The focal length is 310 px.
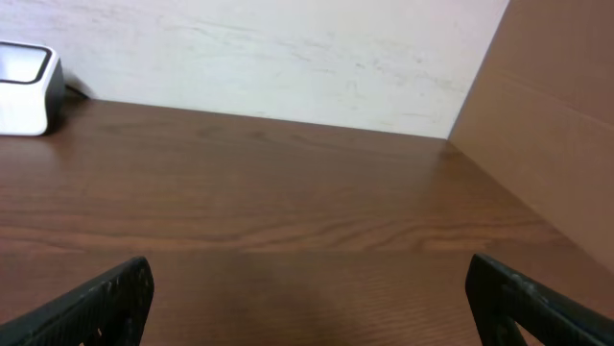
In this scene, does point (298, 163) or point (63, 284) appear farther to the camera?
point (298, 163)

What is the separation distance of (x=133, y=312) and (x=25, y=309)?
0.213m

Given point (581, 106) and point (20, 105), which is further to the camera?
point (581, 106)

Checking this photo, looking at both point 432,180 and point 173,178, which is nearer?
point 173,178

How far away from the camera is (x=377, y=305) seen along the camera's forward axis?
0.917 ft

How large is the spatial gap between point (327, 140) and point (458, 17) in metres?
0.332

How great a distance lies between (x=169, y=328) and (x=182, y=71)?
1.410 ft

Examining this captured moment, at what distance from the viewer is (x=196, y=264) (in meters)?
0.279

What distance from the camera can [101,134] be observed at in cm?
43.6

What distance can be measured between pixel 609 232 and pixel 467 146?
28.0 centimetres

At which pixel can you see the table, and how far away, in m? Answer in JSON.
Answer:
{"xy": [289, 211], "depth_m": 0.371}

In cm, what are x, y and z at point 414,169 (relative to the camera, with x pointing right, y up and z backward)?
(19.1, 0.4, -53.7)

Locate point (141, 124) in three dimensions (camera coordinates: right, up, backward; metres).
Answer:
(-0.252, 0.073, -0.480)

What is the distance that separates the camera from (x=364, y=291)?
29.0 centimetres

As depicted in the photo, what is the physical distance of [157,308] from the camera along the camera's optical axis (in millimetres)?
237

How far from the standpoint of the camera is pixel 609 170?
0.411 m

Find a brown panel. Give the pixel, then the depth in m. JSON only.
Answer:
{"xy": [547, 126], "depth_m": 0.492}

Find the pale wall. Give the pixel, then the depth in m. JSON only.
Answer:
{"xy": [289, 48], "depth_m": 0.543}

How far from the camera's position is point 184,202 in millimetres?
348

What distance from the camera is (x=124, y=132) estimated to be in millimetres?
451
